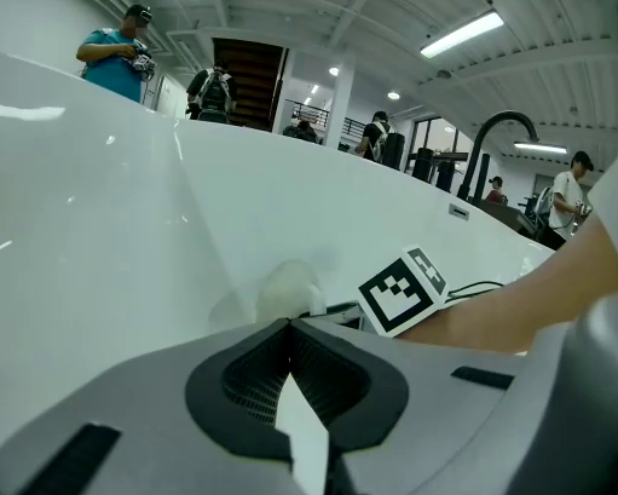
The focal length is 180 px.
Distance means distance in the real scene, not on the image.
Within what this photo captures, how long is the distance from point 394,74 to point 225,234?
391.0cm

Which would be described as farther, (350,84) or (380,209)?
(350,84)

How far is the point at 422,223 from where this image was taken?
395 mm

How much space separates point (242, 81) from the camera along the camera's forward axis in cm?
255.5

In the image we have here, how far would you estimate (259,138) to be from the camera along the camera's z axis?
261 millimetres

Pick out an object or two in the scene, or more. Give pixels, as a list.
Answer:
- dark curved faucet (479, 140)

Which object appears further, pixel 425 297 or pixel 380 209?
pixel 380 209

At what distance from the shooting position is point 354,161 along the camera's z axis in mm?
317

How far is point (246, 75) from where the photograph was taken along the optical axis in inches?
97.21

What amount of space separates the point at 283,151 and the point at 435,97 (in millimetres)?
4238

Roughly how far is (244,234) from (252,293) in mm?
112

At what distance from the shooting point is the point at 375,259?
38.4cm

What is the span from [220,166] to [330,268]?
272 mm

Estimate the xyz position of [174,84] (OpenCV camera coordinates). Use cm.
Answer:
(-296.8, -367.3, 250.3)

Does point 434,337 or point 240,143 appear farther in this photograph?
point 240,143

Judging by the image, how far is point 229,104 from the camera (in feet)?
4.576

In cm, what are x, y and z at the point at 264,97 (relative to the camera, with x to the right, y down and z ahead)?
(-86.5, -309.7, 297.1)

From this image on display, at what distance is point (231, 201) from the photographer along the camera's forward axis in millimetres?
276
